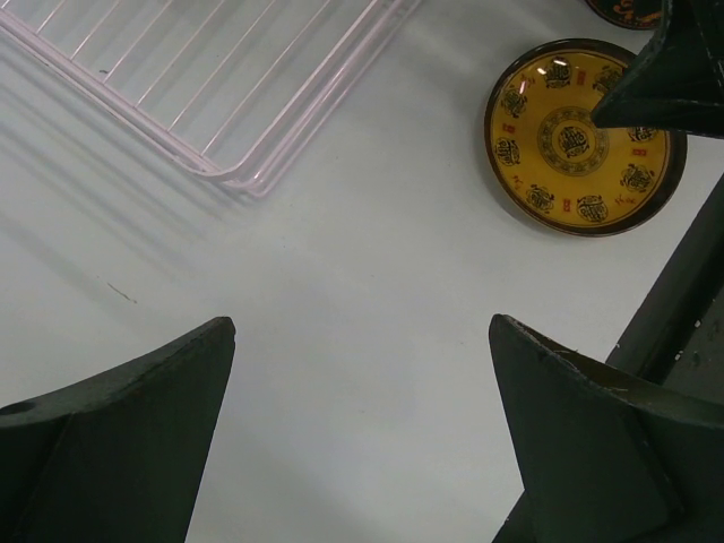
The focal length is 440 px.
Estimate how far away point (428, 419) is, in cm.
31.2
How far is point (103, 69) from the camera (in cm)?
33.1
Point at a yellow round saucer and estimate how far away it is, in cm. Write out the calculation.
Position in the image: (586, 180)
Edges: (526, 55), (635, 225)
Apparent size = √((635 − 526)² + (225 − 55)²) = 202 px
Physical size ≈ 15.1 cm
Distance = focal length × physical size ÷ apparent size = 440 × 15.1 ÷ 202 = 32.9 cm
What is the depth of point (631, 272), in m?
0.328
